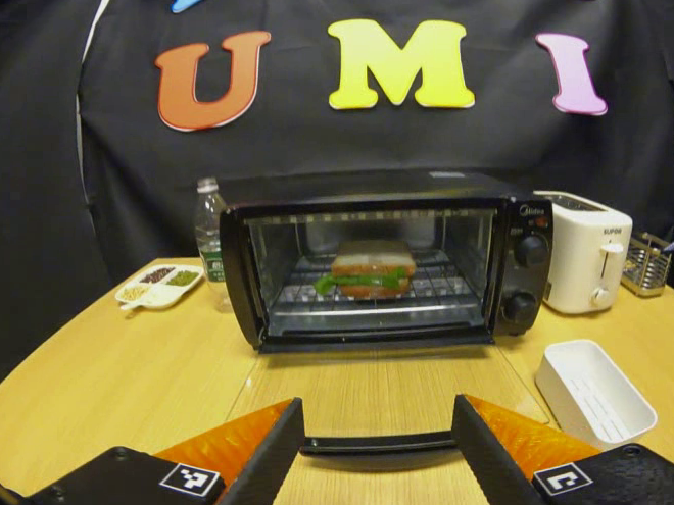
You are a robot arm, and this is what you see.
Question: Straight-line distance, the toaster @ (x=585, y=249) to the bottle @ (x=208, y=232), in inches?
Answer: 19.8

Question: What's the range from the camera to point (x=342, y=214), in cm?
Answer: 28.2

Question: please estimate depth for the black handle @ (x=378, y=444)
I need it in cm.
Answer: 20.2

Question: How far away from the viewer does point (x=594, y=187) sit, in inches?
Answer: 24.6

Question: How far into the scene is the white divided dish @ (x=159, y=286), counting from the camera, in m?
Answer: 0.524

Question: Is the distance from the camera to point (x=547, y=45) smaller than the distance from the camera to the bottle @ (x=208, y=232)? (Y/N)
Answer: N

